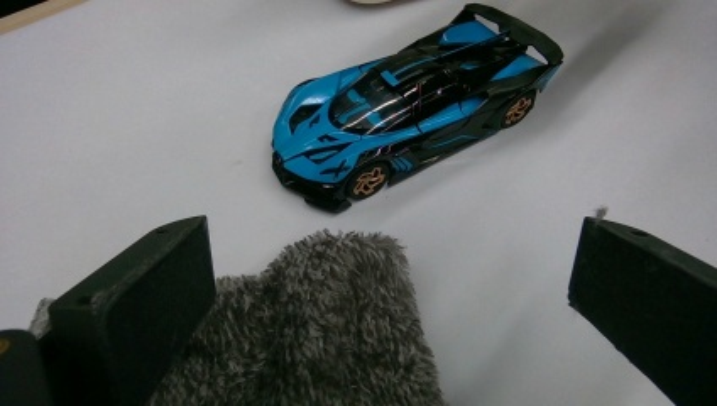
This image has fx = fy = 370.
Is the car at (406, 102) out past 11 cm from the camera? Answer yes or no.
Yes.
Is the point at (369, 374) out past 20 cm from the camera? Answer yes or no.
No.
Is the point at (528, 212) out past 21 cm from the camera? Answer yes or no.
No.
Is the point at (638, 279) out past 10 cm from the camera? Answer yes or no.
No.
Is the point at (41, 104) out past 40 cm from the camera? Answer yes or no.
No.
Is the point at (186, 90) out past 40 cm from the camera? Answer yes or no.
No.
